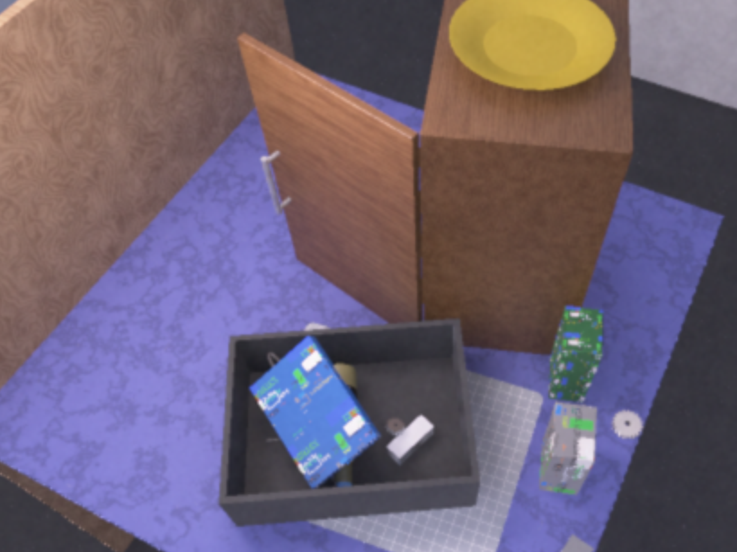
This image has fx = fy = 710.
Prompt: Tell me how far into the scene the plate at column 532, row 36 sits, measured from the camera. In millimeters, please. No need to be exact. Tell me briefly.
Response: It's 1032mm away.

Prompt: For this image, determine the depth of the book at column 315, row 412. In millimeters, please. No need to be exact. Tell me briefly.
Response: That's 1152mm.

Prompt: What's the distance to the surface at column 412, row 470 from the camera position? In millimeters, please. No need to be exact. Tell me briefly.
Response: Maybe 1202mm.

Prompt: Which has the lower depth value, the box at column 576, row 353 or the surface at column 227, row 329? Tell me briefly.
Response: I'd say the box at column 576, row 353.

